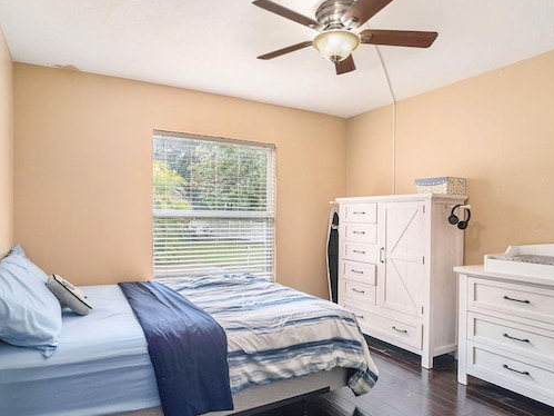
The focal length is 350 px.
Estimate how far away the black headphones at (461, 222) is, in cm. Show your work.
Opposite edges: (459, 204), (459, 230)
Real size ≈ 23.2 cm
Size in the image = 230 - 204 = 26 px
Depth = focal length × real size / size in the image = 350 × 23.2 / 26 = 312.3 cm
